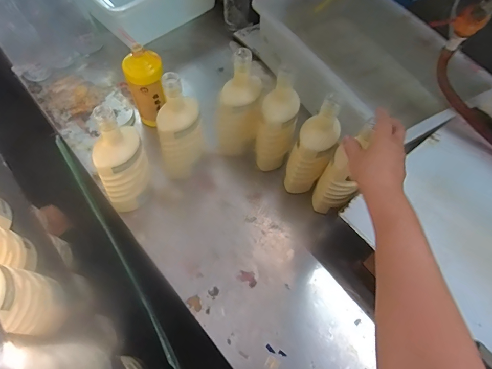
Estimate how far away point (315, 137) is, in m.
0.608
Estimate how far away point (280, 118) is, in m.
0.623
